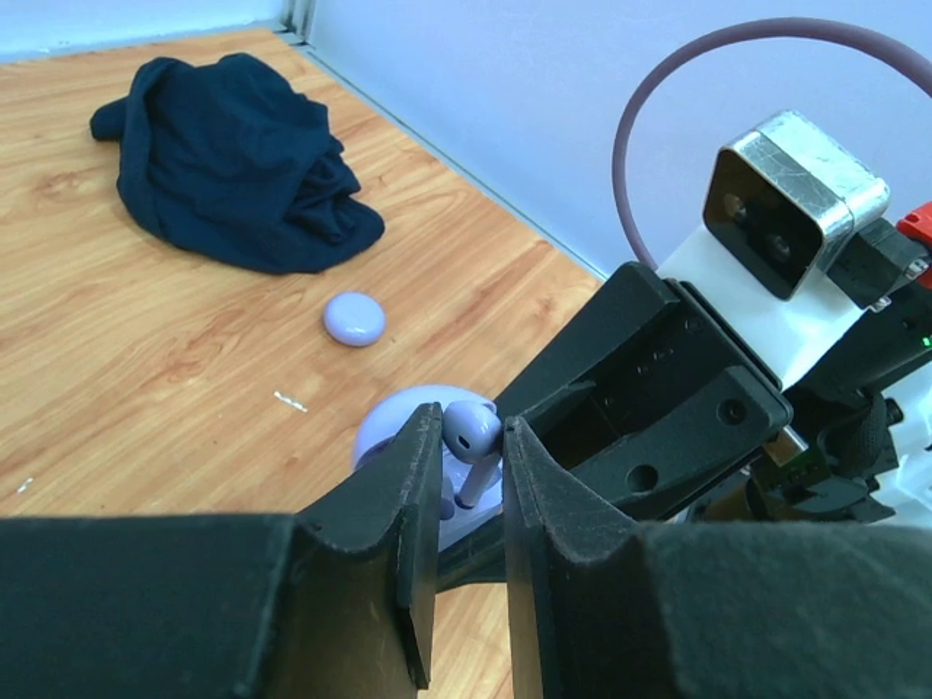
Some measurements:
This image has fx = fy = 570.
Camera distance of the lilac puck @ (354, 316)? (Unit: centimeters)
45.4
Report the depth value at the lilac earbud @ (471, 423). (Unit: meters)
0.138
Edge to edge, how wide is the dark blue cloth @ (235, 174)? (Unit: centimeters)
17.2
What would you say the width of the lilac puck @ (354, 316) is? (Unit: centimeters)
4.8
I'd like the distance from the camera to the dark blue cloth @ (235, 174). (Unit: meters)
0.435
